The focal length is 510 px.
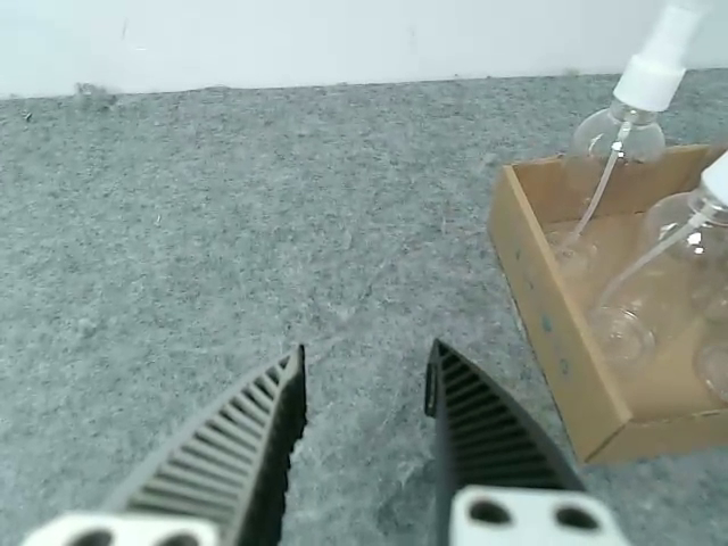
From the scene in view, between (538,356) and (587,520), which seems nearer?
(587,520)

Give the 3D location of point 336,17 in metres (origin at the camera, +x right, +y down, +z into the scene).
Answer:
(-0.023, -0.221, 0.437)

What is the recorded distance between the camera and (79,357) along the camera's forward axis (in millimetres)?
286

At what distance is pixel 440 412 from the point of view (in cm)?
10.3

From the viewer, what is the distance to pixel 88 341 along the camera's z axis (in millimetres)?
291

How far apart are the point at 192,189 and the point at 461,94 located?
9.08 inches

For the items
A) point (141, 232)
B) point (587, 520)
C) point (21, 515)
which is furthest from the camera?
point (141, 232)

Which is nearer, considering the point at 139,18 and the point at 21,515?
the point at 21,515

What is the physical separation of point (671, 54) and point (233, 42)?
343 millimetres

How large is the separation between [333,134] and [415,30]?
0.441 feet

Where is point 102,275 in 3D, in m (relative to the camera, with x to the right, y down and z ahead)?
(-0.161, -0.001, 0.318)

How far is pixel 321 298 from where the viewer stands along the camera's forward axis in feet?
1.004

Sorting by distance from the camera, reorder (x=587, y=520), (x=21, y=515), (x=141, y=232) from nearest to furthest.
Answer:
(x=587, y=520), (x=21, y=515), (x=141, y=232)

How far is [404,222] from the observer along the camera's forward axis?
1.135 feet

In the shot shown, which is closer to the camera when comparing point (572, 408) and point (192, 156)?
point (572, 408)

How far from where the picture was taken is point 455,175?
37.4 cm

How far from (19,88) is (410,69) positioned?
348 mm

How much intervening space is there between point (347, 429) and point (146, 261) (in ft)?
0.554

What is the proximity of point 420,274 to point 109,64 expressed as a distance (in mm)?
340

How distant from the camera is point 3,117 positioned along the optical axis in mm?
424

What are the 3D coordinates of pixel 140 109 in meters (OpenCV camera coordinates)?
(-0.180, -0.136, 0.418)

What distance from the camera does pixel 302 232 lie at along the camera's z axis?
1.110 feet

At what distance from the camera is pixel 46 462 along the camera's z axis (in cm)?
25.2
